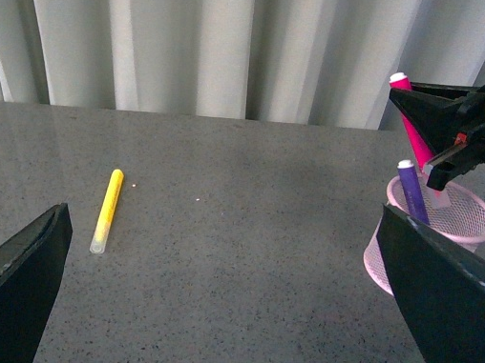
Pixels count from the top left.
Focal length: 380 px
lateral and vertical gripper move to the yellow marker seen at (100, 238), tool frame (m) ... 0.102 to the left, 0.233 down
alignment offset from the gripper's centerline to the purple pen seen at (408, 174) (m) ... 0.197 to the right, 0.133 down
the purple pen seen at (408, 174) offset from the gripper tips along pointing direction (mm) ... 209
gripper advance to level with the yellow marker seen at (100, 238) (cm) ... 23.0
